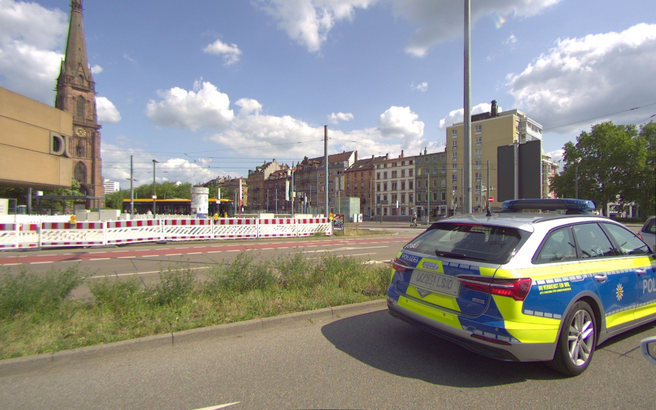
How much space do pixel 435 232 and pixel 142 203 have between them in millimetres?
41381

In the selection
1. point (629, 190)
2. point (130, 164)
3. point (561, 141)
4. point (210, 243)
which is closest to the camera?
point (210, 243)

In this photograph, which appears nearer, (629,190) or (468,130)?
(468,130)

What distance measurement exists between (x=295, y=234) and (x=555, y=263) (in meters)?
15.3

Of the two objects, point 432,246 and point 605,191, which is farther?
point 605,191

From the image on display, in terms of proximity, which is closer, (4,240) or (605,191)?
(4,240)

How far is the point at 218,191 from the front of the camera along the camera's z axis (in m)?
35.6

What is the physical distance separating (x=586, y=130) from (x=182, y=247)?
84.4 m

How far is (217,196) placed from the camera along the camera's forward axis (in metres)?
37.1

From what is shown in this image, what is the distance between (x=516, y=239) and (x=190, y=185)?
816 inches

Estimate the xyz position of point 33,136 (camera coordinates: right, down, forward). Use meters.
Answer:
(-17.39, -3.98, 19.69)

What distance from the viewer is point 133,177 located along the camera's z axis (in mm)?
35572

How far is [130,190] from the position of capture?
1371 inches

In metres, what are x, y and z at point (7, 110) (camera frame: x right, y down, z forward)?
(-17.38, -5.00, 18.10)

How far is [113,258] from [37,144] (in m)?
15.5

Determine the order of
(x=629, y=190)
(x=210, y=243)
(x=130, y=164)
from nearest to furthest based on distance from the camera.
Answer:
(x=210, y=243) → (x=130, y=164) → (x=629, y=190)

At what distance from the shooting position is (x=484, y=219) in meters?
3.54

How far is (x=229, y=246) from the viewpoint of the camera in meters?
13.2

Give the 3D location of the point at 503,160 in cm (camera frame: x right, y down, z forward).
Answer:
(503, -132, 978)

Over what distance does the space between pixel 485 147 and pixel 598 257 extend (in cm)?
8271

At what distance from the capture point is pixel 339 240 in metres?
15.8

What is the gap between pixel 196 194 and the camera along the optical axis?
20.9m

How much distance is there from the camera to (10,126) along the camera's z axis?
18267 mm
